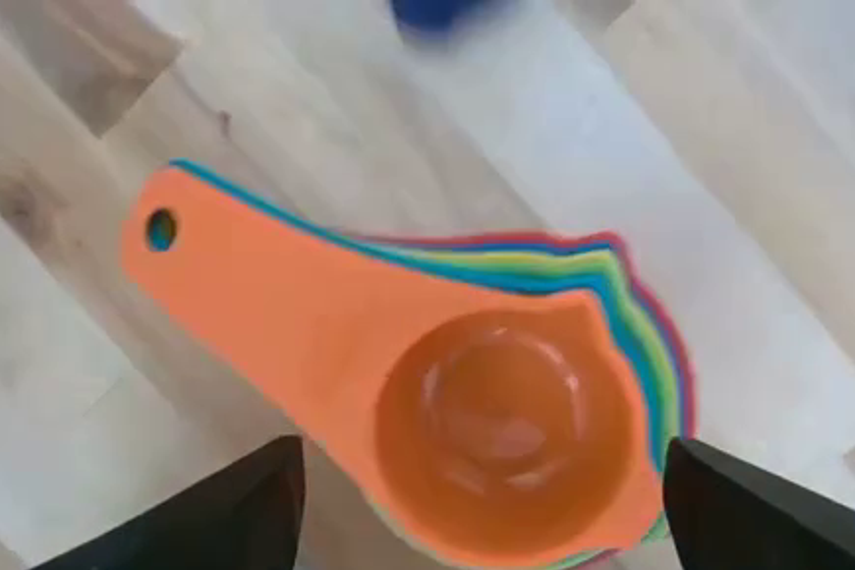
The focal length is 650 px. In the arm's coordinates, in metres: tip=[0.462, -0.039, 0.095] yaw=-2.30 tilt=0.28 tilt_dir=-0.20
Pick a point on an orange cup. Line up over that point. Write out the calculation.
Orange cup: at (456, 384)
Going straight down, the gripper lands at: (499, 418)
Gap right in the picture: about -0.010 m
Gap up in the picture: about 0.008 m
Picture right, in the arm's axes = (cos(yaw), sin(yaw)) = (cos(-2.30), sin(-2.30)) = (-0.666, -0.746)
Picture up, in the arm's axes = (-sin(yaw), cos(yaw)) = (0.746, -0.666)
Move = gap right * picture right + gap up * picture up = -0.010 * (-0.666, -0.746) + 0.008 * (0.746, -0.666) = (0.013, 0.002) m
New position = tip + move = (0.462, -0.039) + (0.013, 0.002) = (0.475, -0.037) m
Distance to move = sqrt(0.013^2 + 0.002^2) = 0.013 m
Already lined up (within 0.02 m)? 0.013 < 0.02, so yes
